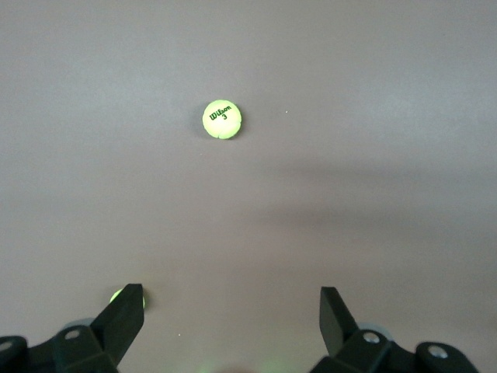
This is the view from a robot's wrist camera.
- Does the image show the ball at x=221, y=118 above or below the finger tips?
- above
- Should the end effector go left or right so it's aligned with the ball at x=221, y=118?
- left
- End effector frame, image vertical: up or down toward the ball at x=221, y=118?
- up
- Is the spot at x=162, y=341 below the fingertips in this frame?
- yes
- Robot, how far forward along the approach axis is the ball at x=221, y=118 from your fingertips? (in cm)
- about 36.5 cm
